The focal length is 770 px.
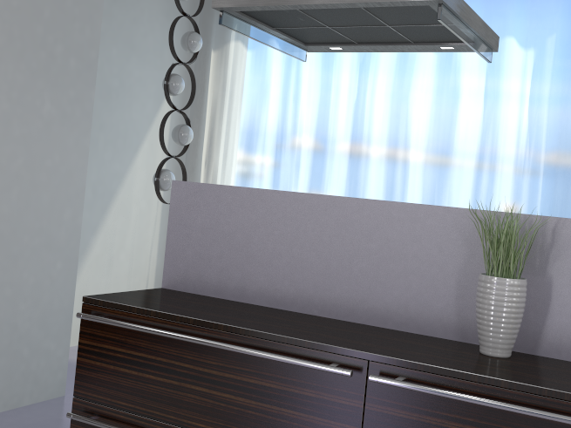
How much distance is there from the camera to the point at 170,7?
20.9 ft

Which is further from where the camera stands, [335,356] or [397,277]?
[397,277]

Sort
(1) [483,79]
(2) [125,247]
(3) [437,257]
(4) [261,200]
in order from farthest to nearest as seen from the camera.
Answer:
(2) [125,247] → (1) [483,79] → (4) [261,200] → (3) [437,257]

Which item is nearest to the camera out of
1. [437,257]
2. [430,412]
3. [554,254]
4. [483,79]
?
[430,412]

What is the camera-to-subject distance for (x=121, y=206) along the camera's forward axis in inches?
240

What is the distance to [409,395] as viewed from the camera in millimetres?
2208

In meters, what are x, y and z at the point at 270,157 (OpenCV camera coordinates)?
(-0.12, -0.46, 6.28)

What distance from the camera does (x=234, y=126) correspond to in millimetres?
6499

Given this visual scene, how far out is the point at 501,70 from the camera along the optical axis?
551 cm

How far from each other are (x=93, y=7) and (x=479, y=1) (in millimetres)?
2776

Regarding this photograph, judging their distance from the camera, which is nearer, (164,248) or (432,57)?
(432,57)

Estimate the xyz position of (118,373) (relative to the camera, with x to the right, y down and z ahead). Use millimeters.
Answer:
(-577, 552, 2687)

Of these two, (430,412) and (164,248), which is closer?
(430,412)

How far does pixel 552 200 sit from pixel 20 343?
352 cm

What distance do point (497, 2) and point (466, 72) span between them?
0.53 meters

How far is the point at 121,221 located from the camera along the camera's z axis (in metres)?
6.12

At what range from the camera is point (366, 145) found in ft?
19.6

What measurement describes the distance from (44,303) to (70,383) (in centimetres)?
74

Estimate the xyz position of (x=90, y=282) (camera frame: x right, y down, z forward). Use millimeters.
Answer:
(-1484, 523, 5867)

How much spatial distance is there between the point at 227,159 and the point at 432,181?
1.82 metres

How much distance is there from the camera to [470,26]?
3097 millimetres

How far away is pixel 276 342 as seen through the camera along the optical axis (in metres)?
2.41

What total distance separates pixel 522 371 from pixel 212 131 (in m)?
4.68
